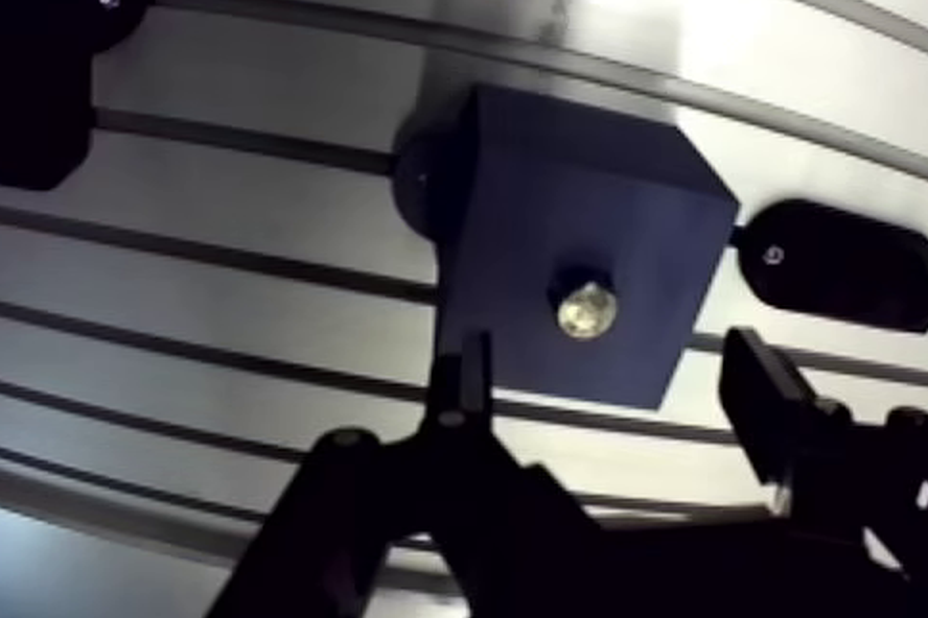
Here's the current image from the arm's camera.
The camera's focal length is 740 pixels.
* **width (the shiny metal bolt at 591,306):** 1.6 centimetres
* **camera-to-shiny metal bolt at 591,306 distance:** 20.3 centimetres
